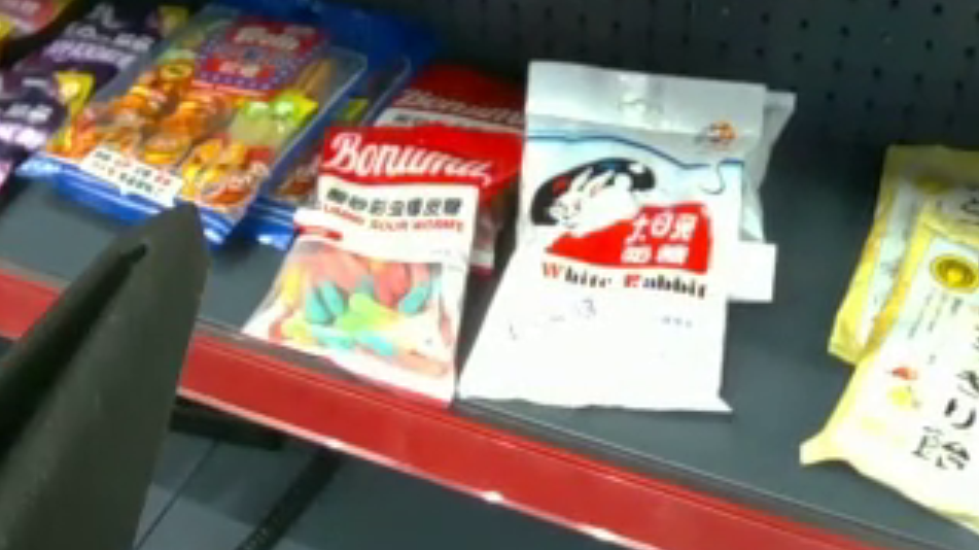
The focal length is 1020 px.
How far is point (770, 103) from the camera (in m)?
0.650
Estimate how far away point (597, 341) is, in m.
0.532
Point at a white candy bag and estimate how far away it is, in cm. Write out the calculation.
Location: (591, 322)
Edge pixels: (520, 229), (732, 255)
Span in pixels = √((732 - 520)² + (255 - 229)²) = 214 px
True span ≈ 11.6 cm
Depth = focal length · true span / span in pixels = 1020 · 11.6 / 214 = 55.3 cm
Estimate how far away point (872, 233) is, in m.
0.596
